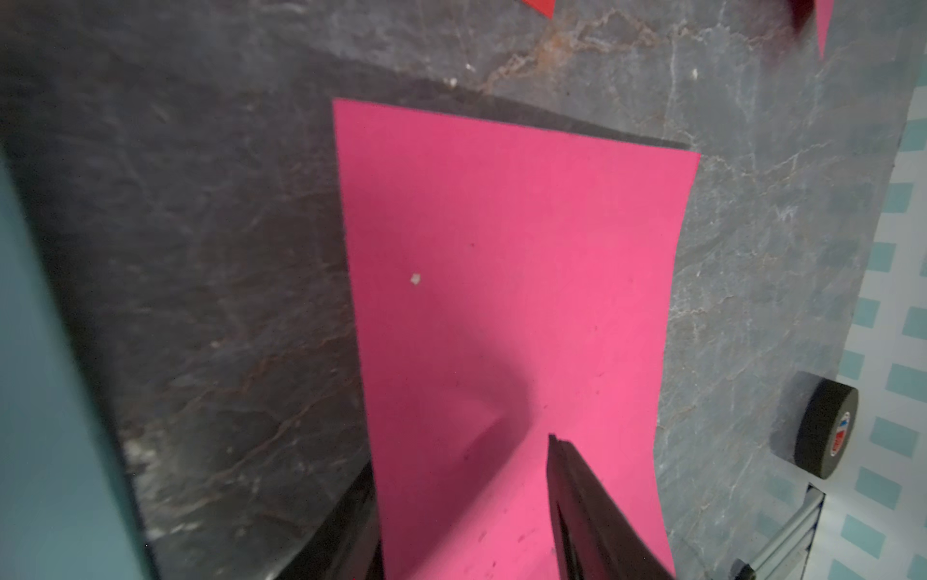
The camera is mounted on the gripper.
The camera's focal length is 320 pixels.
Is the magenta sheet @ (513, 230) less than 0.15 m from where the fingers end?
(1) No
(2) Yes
2
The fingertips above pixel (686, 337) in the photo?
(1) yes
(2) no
2
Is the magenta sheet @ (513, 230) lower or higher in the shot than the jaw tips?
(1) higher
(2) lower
1
